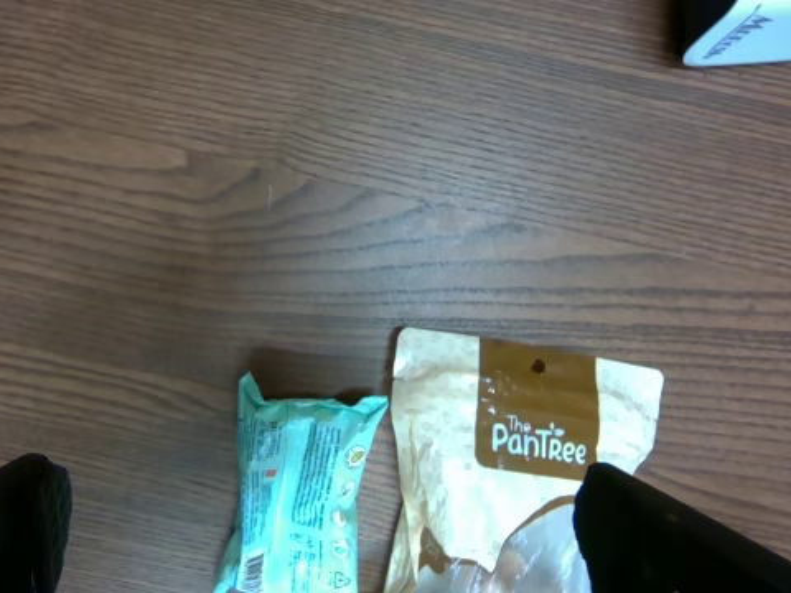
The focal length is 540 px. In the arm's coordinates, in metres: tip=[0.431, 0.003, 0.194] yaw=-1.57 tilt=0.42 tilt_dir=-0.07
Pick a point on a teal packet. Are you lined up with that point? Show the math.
Teal packet: pixel (295, 485)
Spot straight below the gripper: (304, 345)
Error right in the image: about -0.004 m
Error up in the image: about -0.068 m
Image right, in the arm's axes = (cos(yaw), sin(yaw)) = (cos(-1.57), sin(-1.57)) = (0.001, -1.000)
Image up, in the arm's axes = (-sin(yaw), cos(yaw)) = (1.000, 0.001)
Move = error right * image right + error up * image up = -0.004 * (0.001, -1.000) + (-0.068) * (1.000, 0.001) = (-0.068, 0.004) m
Goal = tip + move = (0.431, 0.003) + (-0.068, 0.004) = (0.363, 0.007) m
Length of the move = sqrt((-0.068)^2 + 0.004^2) = 0.068 m
Lined up (within 0.02 m)? 0.068 >= 0.02, so no
